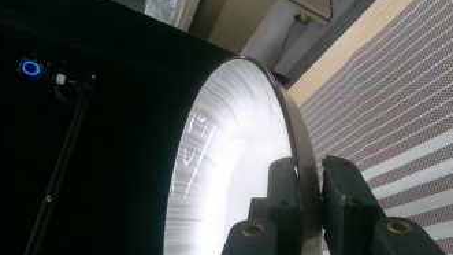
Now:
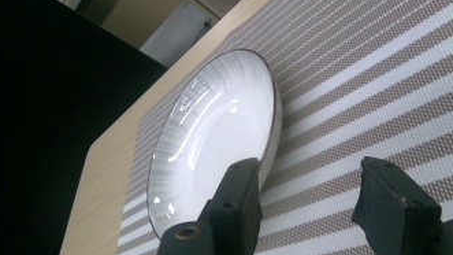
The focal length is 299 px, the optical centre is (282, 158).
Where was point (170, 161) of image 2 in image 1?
hidden
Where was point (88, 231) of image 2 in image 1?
hidden
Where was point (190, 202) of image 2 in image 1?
hidden
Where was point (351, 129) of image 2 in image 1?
out of view
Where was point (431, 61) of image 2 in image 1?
out of view
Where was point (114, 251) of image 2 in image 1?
out of view
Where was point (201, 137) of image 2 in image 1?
hidden
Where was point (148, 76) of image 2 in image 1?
hidden
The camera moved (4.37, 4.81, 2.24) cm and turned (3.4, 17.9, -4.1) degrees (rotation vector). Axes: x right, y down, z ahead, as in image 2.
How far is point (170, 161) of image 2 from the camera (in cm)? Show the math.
Same point in image 1: hidden, so can't triangulate
Estimated depth ≈ 32.2 cm
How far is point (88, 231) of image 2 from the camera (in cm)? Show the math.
Same point in image 1: hidden, so can't triangulate
Estimated depth ≈ 48.9 cm
